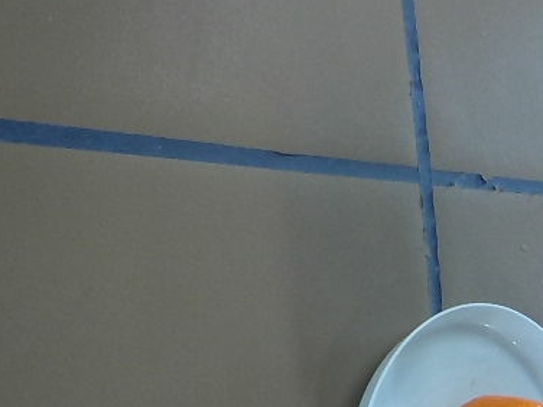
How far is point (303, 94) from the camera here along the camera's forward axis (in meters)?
0.367

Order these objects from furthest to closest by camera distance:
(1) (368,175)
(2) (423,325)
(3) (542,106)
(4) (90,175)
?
(3) (542,106)
(1) (368,175)
(2) (423,325)
(4) (90,175)

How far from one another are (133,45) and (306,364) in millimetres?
177

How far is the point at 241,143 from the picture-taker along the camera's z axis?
1.120ft

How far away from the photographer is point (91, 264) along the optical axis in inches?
11.47

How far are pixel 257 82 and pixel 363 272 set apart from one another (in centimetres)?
11.6

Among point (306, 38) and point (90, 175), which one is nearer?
point (90, 175)

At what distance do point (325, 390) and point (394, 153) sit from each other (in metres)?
0.143

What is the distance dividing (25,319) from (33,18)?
5.17 inches

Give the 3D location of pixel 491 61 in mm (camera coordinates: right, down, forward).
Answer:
(148, -95, 453)

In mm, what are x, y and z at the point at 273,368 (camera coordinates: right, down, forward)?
(1, 81, 326)

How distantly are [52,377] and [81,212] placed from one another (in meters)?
0.070

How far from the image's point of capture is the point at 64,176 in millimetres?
293

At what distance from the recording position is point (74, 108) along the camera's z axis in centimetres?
30.1

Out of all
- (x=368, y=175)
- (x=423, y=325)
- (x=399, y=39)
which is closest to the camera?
(x=423, y=325)

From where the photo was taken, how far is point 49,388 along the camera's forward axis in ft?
0.894

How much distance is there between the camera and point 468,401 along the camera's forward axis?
38.0 centimetres

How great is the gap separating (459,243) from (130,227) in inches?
8.12

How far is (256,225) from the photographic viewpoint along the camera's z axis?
0.336 metres

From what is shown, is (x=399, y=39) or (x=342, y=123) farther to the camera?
(x=399, y=39)

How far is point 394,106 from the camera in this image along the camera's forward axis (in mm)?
399

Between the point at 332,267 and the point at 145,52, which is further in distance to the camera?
the point at 332,267

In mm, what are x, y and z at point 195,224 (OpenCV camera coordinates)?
(-36, 10, 320)
